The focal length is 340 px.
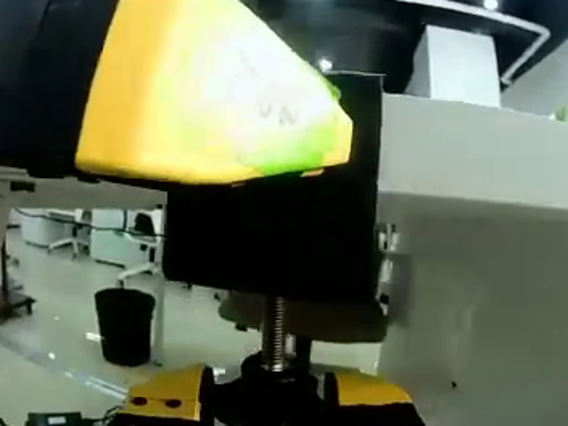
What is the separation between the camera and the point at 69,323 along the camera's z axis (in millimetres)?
1471

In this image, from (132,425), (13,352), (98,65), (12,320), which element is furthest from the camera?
(12,320)

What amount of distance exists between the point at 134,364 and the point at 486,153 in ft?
4.926

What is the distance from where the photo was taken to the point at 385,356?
109.4cm

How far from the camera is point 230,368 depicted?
1348 mm

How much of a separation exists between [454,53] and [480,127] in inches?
137.93

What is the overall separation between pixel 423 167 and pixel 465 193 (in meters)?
0.011

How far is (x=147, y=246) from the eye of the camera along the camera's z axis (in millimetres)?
2558

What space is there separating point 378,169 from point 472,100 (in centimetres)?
338.9

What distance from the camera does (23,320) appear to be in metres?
1.322

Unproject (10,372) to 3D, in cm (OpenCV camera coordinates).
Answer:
(-102.9, 61.8, 86.7)

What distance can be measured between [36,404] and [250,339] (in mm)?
1154

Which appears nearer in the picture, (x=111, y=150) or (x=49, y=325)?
(x=111, y=150)

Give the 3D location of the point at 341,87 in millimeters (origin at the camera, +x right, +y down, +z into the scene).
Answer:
(13, -27, 69)

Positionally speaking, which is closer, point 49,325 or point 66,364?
point 66,364

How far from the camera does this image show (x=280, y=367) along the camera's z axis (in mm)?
91

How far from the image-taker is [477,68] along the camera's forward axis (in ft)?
8.976

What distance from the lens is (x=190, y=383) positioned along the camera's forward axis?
9.0 centimetres

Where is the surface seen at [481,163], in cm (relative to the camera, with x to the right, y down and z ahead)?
(4.5, -1.1, 6.7)

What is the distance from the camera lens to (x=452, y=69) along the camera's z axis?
2771 millimetres

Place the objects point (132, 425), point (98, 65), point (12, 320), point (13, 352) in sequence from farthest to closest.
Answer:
point (12, 320) → point (13, 352) → point (132, 425) → point (98, 65)

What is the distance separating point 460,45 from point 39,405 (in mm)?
3969

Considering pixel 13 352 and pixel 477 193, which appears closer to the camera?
pixel 477 193
